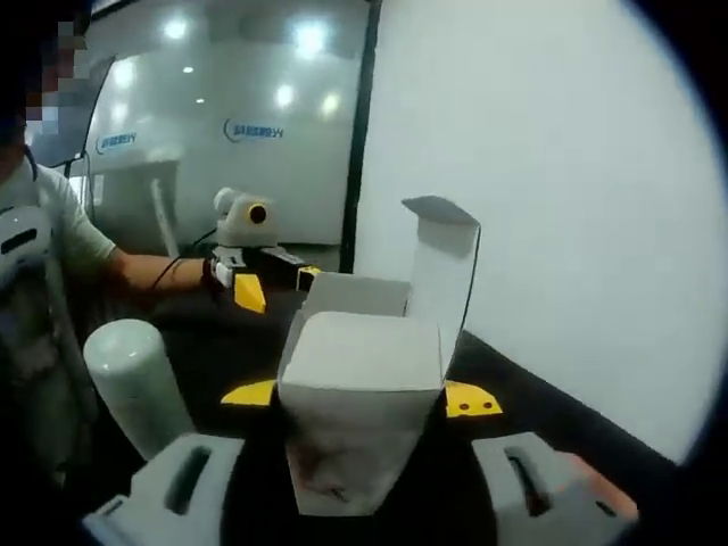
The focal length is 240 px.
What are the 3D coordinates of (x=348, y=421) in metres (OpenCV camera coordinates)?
(-0.005, 0.055, 0.077)

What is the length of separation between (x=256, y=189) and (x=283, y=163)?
145 millimetres

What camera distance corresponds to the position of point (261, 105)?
69.5 cm

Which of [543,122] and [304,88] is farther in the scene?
[304,88]

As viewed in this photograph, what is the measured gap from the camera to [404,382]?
0.078m

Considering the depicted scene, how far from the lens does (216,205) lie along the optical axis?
244 mm

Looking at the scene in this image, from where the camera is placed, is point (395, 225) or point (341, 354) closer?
point (341, 354)

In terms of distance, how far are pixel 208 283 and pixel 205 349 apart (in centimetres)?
11.6

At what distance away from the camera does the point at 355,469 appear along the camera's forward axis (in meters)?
0.085

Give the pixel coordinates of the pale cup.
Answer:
[142, 387]

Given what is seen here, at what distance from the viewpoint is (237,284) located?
19.6 cm

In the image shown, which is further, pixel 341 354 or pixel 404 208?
pixel 404 208

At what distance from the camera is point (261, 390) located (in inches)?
3.48

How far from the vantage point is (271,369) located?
0.322 meters

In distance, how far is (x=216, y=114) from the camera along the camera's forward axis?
630 millimetres

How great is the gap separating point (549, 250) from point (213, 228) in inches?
40.12

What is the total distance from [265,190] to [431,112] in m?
0.646

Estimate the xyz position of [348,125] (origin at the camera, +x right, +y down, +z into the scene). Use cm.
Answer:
(-6.1, -62.2, 87.6)
